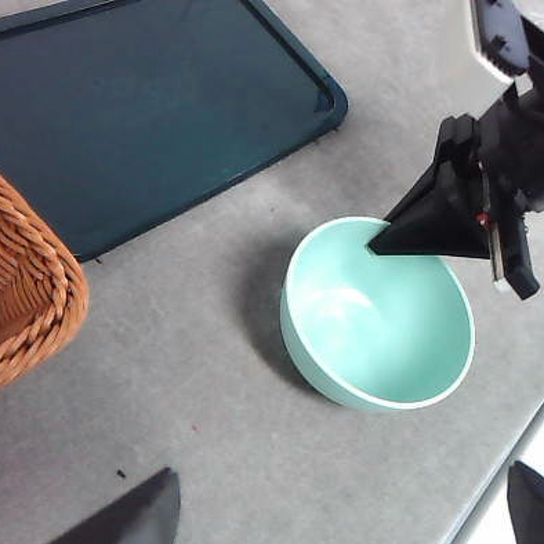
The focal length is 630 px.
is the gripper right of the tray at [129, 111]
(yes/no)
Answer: Yes
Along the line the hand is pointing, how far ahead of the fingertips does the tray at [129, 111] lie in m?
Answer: 0.326 m
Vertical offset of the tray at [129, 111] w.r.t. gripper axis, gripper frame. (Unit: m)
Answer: 0.063 m up
